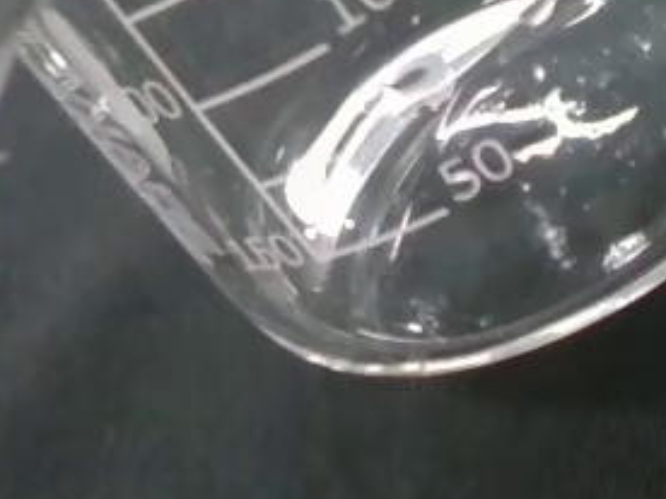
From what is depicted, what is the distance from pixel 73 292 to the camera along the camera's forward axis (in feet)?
0.638

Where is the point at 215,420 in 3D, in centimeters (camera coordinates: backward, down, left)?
(-16.6, 1.9, 1.3)

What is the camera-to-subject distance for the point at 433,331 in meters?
0.154

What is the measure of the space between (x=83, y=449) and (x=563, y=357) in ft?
0.187

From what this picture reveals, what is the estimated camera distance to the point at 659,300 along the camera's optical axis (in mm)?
154

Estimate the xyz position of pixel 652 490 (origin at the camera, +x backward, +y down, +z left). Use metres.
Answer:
(-0.137, 0.022, -0.029)

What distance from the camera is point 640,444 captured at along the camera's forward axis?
5.58 inches

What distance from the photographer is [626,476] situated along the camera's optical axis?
0.458 feet

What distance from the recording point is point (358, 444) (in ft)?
0.509

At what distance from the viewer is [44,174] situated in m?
0.218

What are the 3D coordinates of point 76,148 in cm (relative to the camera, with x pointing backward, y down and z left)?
(-22.1, -1.5, 3.9)

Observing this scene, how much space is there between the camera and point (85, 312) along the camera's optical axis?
190mm

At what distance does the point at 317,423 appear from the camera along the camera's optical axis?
0.524 ft
